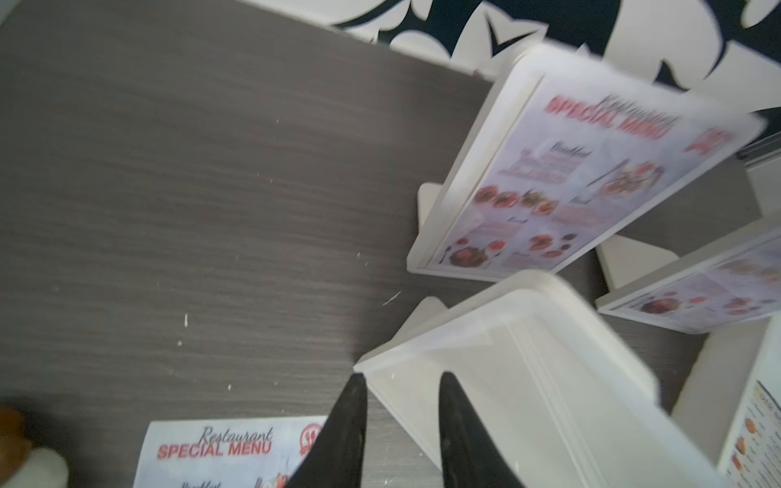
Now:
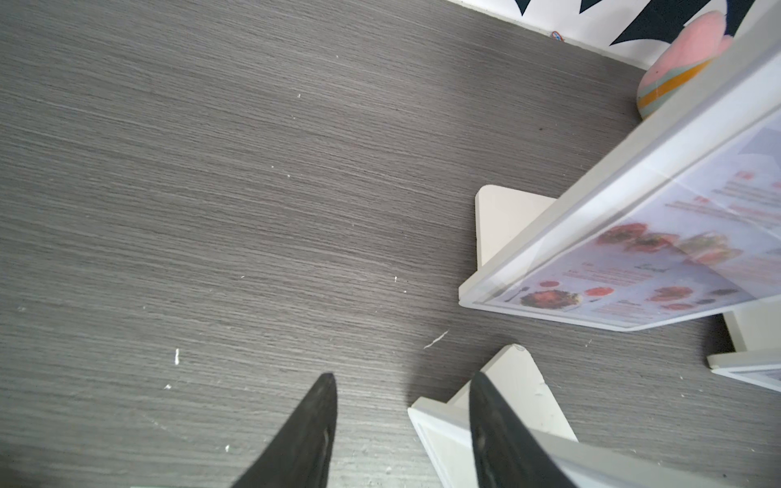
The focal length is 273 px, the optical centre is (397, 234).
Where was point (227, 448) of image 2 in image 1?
[229, 387]
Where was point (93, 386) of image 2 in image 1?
[118, 345]
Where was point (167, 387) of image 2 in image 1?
[179, 343]
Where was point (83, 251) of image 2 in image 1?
[105, 243]
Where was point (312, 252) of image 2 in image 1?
[292, 237]
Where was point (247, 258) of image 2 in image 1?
[240, 243]
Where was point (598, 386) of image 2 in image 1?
hidden
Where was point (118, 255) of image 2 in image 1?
[134, 245]
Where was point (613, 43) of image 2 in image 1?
hidden
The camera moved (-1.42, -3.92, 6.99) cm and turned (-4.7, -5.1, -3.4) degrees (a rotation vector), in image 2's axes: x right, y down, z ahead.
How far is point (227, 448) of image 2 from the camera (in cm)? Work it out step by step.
In image 1: (229, 387)
Lens distortion: small, but non-square pixels can throw off triangulation
Depth by eye ≈ 17.9 cm
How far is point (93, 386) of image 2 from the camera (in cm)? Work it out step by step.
In image 1: (118, 345)
Lens distortion: small, but non-square pixels can throw off triangulation
Depth by eye ≈ 17.5 cm
